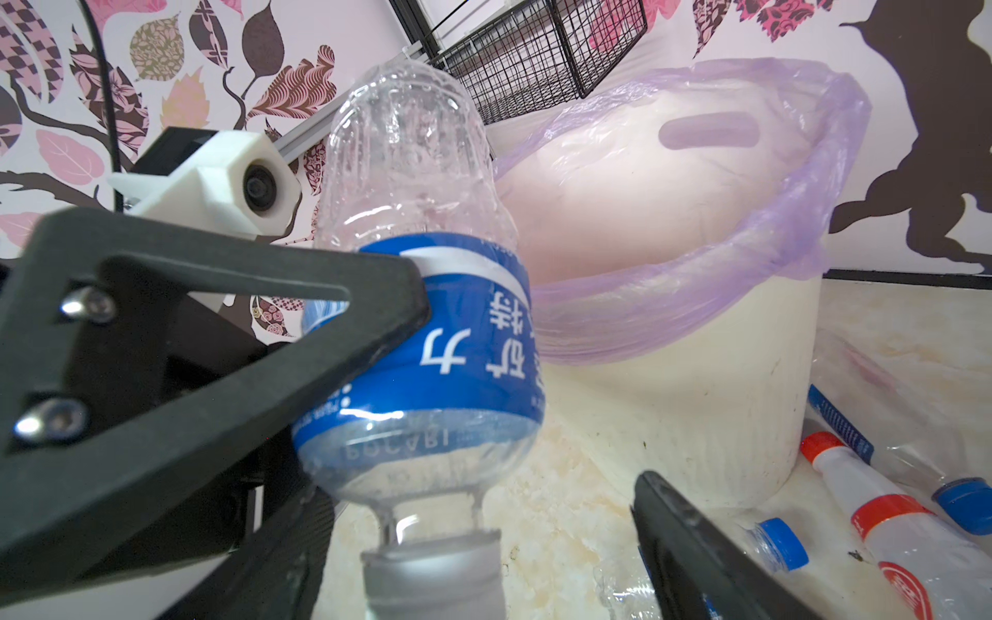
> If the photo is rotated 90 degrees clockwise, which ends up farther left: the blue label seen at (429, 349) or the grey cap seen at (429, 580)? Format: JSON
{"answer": "the grey cap"}
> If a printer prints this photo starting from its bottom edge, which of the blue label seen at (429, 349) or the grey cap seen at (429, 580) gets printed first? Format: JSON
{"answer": "the grey cap"}
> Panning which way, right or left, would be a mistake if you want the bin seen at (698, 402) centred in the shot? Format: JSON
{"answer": "left"}
